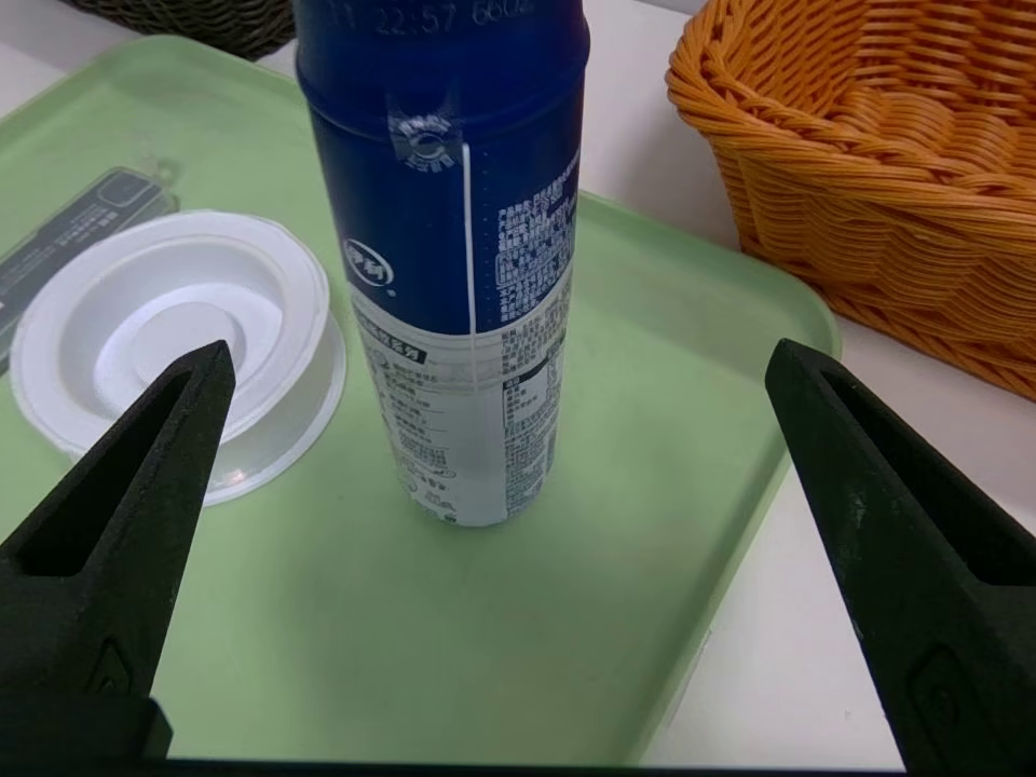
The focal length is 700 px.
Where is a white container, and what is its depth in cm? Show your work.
Pixel: (203, 276)
Edge pixels: (37, 295), (338, 395)
Size in pixels = sqrt((338 - 37)^2 + (395 - 295)^2) = 317 px
Real size ≈ 10.9 cm
Depth = focal length * real size / size in pixels = 700 * 10.9 / 317 = 24.1 cm
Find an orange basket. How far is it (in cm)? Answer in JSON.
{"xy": [909, 122], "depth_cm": 29.5}
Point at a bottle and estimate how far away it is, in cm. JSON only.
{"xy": [444, 79], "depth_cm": 9.4}
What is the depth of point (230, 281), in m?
0.262
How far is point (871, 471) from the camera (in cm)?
8.7
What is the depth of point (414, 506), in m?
0.228
